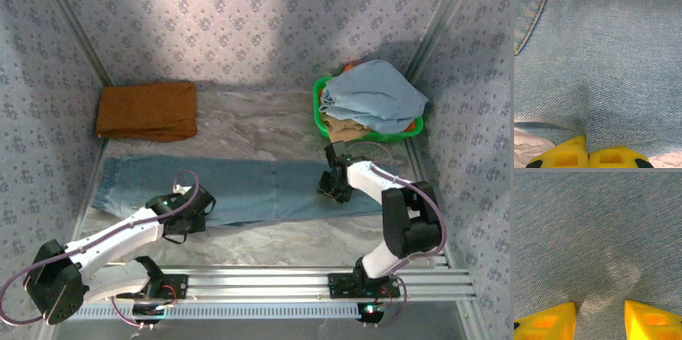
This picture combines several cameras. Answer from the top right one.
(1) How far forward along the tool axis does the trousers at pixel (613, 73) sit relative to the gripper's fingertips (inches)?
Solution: 0.6 in.
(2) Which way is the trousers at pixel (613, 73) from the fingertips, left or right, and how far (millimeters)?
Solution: Right 16 mm.
